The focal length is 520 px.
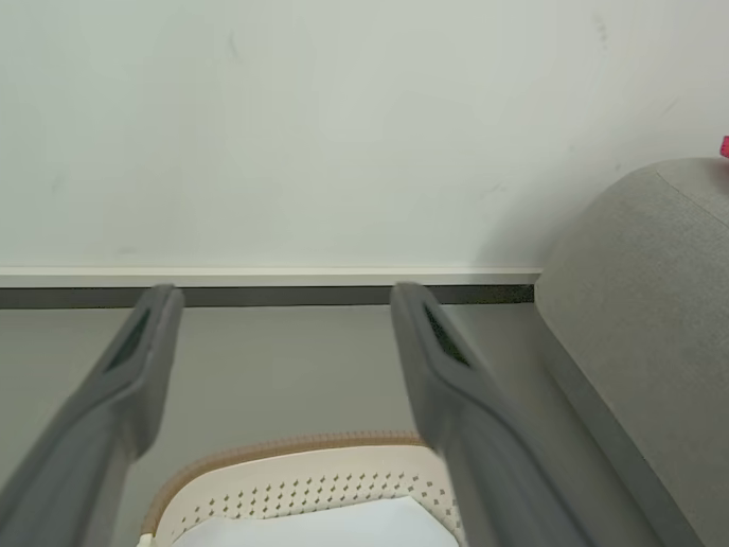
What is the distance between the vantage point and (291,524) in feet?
1.558

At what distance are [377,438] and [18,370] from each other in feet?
1.476

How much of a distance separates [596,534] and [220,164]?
23.83 inches

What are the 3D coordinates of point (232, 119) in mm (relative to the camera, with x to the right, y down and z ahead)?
(-152, -180, 579)

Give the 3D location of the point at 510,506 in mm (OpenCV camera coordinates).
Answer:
(17, 28, 67)

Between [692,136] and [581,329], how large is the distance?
1.176 ft

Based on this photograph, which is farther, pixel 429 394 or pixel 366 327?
pixel 366 327

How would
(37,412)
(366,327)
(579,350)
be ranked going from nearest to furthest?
1. (37,412)
2. (579,350)
3. (366,327)

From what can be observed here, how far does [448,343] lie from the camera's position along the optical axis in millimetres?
93

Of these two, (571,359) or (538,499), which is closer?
(538,499)

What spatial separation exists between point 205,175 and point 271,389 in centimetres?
28.5

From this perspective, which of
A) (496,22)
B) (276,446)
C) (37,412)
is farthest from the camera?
(496,22)

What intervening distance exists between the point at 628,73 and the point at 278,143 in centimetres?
45.1

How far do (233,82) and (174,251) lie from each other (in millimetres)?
247

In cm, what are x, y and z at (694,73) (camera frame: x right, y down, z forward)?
(42.3, -26.0, 72.8)

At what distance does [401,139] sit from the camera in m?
0.665

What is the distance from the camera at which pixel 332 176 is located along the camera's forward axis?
2.193 feet

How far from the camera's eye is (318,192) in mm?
679

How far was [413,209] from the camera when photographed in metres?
0.742

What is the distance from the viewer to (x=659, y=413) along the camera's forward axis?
0.567m

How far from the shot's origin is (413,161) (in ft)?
2.270

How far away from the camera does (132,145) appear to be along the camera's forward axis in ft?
1.842

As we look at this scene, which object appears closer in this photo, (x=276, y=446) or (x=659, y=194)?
(x=276, y=446)
